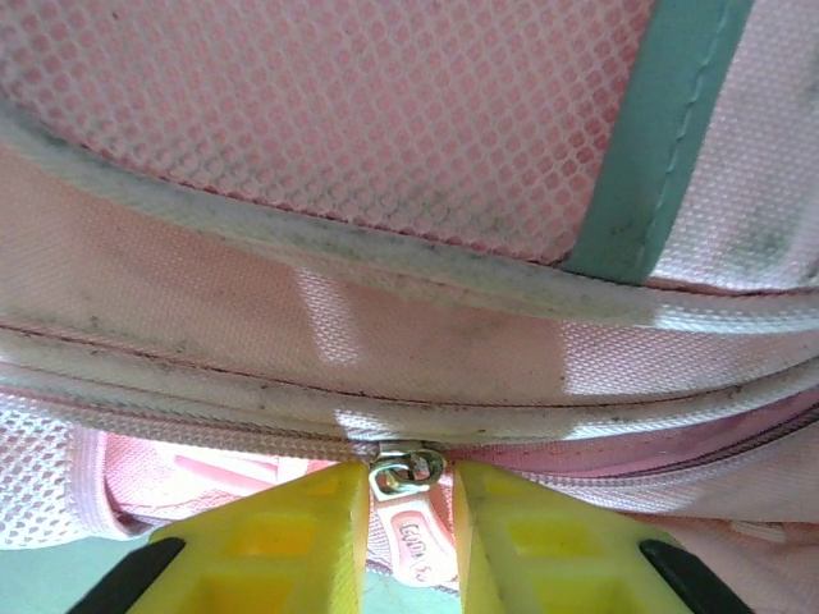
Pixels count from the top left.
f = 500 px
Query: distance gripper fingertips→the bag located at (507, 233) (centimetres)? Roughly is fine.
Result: Around 6 cm, I'd say.
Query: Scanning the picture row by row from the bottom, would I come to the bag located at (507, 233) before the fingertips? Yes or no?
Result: No.
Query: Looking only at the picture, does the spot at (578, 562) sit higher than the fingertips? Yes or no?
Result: No.
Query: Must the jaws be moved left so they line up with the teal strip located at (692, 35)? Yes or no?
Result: no
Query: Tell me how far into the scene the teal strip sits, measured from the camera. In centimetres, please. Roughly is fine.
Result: About 5 cm from the camera.
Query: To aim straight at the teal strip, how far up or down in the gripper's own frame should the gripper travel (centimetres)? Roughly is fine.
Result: Should be 7 cm up.
